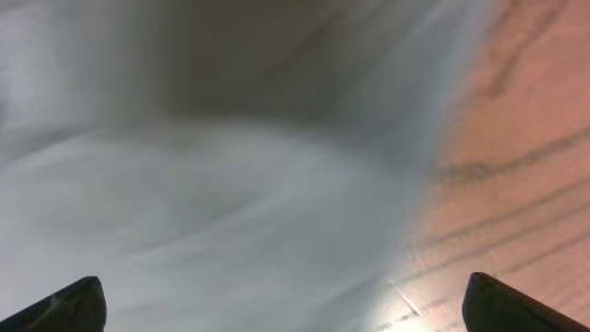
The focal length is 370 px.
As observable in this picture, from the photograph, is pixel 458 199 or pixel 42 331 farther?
pixel 458 199

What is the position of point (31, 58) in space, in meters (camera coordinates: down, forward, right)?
(-0.055, 0.180, -0.134)

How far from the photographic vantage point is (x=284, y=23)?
18.1 cm

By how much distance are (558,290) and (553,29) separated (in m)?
0.14

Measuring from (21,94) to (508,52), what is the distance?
0.25 m

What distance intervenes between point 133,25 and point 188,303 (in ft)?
0.48

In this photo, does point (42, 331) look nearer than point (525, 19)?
Yes

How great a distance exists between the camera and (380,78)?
185 mm

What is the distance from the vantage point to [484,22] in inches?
7.23

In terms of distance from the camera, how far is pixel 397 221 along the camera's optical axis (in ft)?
0.63

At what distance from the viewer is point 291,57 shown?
0.601ft

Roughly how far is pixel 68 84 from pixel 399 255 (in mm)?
193

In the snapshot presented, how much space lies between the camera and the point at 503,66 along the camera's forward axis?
18.6 cm

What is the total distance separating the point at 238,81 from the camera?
18.4 cm

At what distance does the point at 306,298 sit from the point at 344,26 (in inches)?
5.57

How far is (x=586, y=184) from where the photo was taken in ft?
0.63

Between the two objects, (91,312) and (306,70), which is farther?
(306,70)

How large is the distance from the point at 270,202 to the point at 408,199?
0.07 meters

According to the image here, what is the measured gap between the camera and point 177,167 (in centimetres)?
18.7

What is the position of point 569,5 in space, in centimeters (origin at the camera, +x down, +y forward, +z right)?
(-7.9, 18.4, 13.4)

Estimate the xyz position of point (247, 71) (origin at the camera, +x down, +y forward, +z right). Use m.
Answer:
(-0.047, 0.183, -0.024)
